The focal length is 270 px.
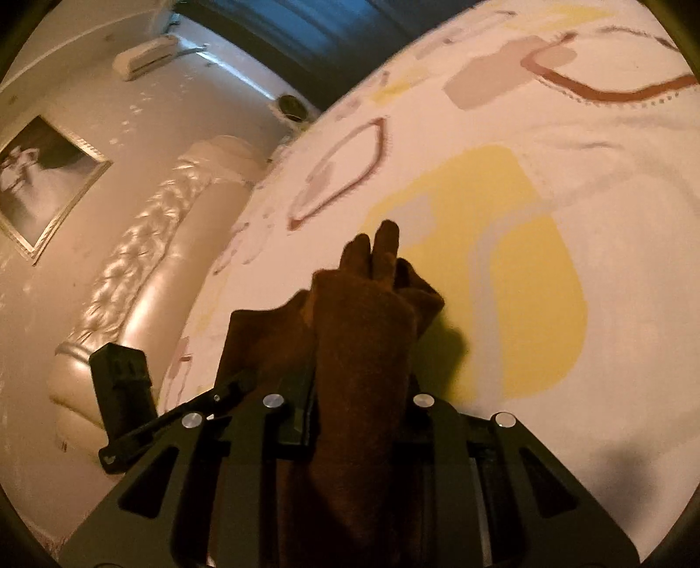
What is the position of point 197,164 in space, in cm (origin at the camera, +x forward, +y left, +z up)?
(137.9, 95.9, 73.6)

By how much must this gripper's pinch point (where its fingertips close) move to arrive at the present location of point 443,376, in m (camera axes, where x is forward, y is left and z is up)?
(0.001, -0.049, -0.015)

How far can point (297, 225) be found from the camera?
0.459 meters

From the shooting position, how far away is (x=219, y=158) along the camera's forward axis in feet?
4.737

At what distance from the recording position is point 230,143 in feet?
5.168

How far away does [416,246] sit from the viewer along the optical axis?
0.657 feet

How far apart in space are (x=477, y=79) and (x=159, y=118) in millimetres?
2333

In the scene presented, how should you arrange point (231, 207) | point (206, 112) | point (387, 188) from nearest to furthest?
1. point (387, 188)
2. point (231, 207)
3. point (206, 112)

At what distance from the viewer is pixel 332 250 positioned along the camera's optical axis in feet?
1.010

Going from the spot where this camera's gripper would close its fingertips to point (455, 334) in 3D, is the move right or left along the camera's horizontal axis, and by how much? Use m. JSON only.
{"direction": "right", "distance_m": 0.058}

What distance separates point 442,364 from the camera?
5.33 inches

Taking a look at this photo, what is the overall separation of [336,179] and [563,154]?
366 millimetres

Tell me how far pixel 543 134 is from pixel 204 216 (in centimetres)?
150.1

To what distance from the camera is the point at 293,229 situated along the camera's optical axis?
46.6cm

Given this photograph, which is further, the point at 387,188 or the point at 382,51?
the point at 382,51

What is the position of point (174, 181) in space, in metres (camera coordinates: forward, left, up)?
(1.284, 1.056, 0.597)

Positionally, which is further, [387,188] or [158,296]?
[158,296]

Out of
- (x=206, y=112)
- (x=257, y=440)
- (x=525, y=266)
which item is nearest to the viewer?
(x=257, y=440)

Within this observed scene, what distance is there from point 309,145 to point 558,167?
964 millimetres

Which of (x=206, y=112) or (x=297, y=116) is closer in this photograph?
(x=206, y=112)

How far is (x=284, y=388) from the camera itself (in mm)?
90

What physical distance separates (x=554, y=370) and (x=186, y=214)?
156.8 cm

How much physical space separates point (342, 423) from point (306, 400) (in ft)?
0.049

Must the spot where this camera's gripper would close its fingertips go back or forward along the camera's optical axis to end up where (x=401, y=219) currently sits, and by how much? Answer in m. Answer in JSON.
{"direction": "forward", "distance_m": 0.105}

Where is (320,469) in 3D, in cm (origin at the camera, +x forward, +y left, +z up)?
(7.1, 1.0, -6.1)

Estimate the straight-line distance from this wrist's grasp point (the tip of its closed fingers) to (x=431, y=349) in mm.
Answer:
49

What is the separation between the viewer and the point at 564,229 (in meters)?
0.109
